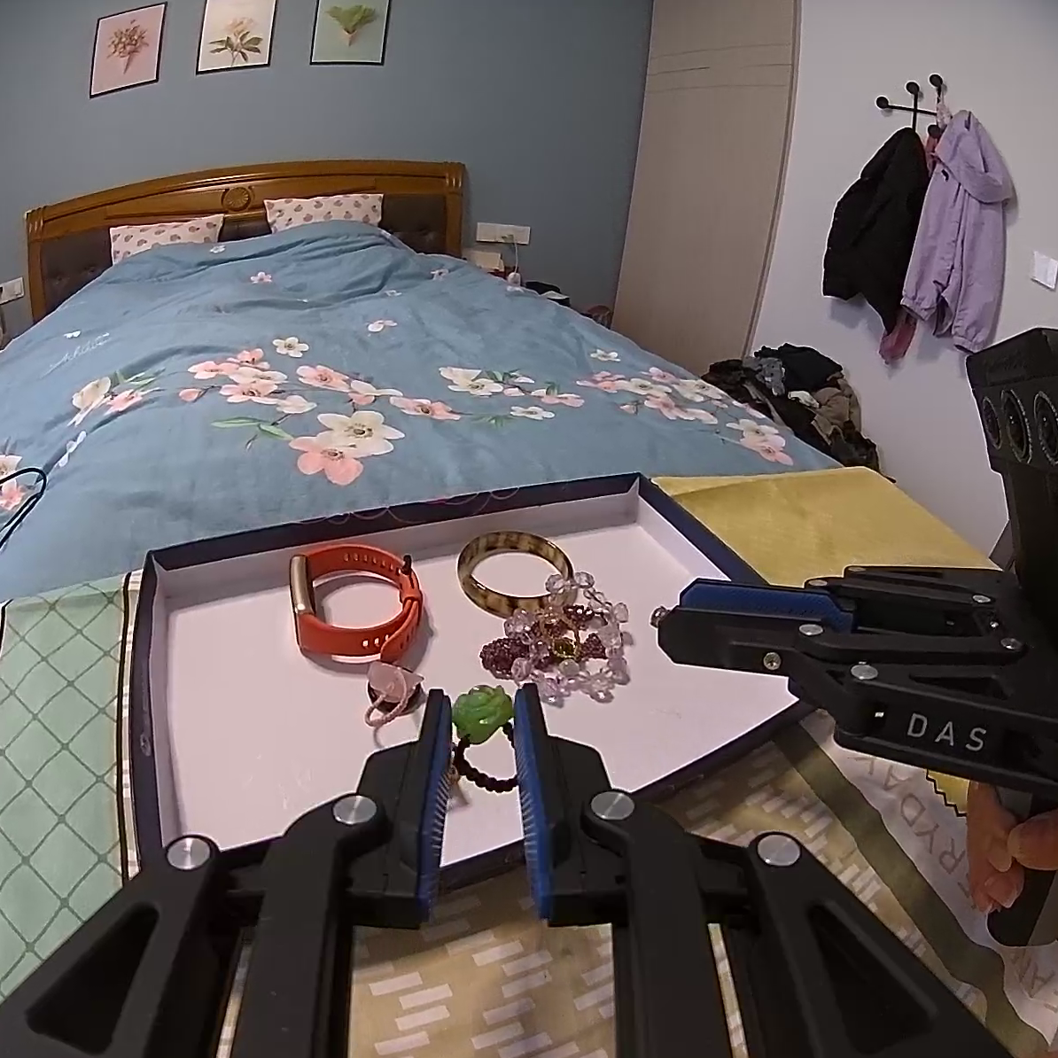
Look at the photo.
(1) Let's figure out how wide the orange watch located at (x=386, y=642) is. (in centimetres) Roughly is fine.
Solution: Somewhere near 6 cm.
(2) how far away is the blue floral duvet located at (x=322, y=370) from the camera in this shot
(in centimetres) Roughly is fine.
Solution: The blue floral duvet located at (x=322, y=370) sits about 74 cm away.
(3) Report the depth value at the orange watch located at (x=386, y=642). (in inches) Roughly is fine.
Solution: It's roughly 9 in from the lens.
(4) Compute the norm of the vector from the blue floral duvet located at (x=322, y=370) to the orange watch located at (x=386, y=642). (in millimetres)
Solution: Estimated: 632 mm.
